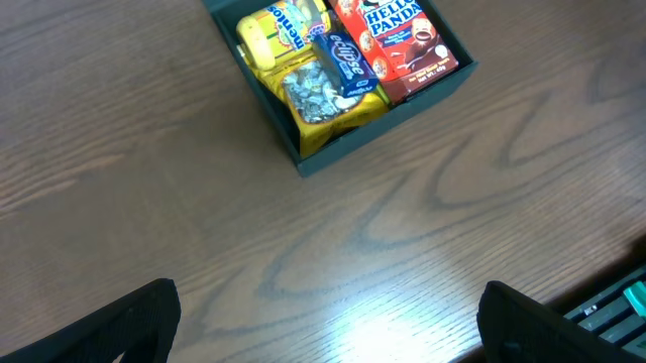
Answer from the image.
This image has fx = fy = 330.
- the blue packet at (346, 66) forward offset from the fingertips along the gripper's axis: 27.9cm
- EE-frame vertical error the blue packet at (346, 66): up: 3.2cm
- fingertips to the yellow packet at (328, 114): 27.0cm
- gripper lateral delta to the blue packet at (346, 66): right: 2.1cm
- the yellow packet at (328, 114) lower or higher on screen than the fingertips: higher
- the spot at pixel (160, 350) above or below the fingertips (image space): below
